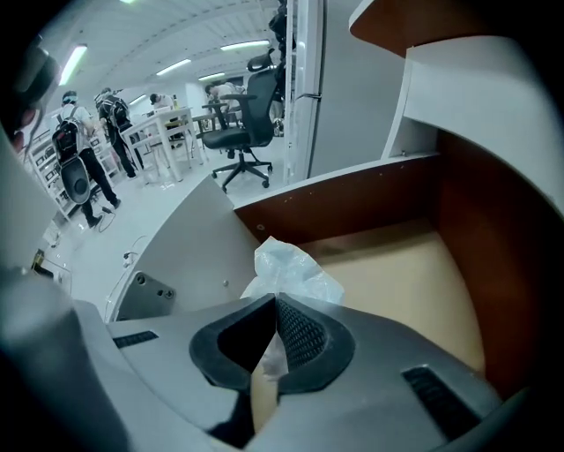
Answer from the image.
The open desk drawer at pixel [369, 202] lies at roughly 136 mm from the camera.
Point [264, 225] lies at roughly 180 mm from the camera.
Point [190, 161] lies at roughly 1771 mm from the camera.
Point [290, 198] lies at roughly 145 mm from the camera.
Point [171, 158] lies at roughly 1122 mm from the camera.
Point [361, 263] lies at roughly 142 mm from the camera.
The estimated distance from point [361, 263] to the open desk drawer at pixel [369, 202] is 72 mm.
From the lens, point [278, 131] is about 2850 mm away.
